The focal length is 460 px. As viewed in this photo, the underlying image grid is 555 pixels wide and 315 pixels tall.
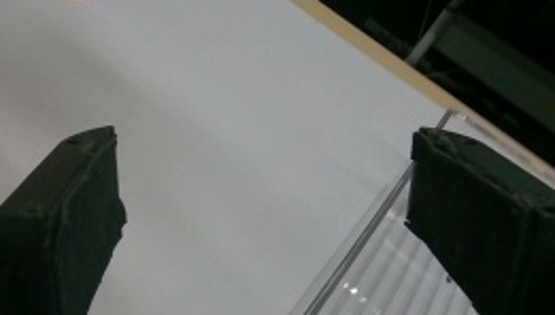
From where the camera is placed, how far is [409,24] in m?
1.91

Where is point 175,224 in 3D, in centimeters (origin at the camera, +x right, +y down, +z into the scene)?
(-5.5, 3.5, 24.4)

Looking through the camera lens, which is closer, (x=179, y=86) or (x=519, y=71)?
(x=179, y=86)

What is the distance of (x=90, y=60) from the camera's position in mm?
301

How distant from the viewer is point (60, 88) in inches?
10.71

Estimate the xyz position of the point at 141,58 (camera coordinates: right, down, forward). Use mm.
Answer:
(-99, -72, 325)

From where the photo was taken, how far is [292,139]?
0.34 metres

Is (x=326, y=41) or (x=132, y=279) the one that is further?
(x=326, y=41)

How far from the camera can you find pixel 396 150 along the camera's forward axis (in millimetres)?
384

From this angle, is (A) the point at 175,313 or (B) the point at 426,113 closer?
(A) the point at 175,313

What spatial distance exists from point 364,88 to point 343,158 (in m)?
0.11

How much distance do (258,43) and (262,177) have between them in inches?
6.31

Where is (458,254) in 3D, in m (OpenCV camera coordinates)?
(0.033, 0.018, 0.090)

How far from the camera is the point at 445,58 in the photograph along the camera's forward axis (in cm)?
192.7

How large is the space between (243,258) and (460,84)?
1.98 m

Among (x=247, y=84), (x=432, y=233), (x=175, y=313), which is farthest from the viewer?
(x=247, y=84)

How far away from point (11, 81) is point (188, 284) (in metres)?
0.16

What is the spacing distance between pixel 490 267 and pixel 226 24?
365 mm

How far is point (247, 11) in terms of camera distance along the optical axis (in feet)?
1.45

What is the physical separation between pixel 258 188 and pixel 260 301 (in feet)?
0.24

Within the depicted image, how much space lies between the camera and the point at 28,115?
0.25 metres

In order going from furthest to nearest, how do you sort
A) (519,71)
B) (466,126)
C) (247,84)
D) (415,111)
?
(519,71)
(415,111)
(247,84)
(466,126)

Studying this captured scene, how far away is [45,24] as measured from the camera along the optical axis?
30.4cm
